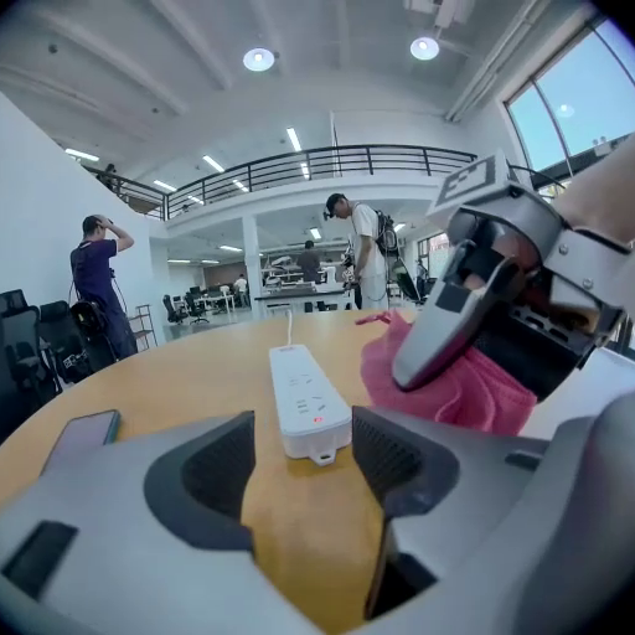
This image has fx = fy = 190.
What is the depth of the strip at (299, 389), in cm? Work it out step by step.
Physical size ≈ 5.1 cm
Opposite edges: (274, 394), (332, 384)
Size in pixels = √((332 − 274)² + (394 − 384)²) = 59 px
Distance = focal length × physical size ÷ size in pixels = 190 × 5.1 ÷ 59 = 16.4 cm
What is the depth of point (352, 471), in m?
0.120
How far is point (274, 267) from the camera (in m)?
3.422
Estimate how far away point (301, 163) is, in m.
2.976
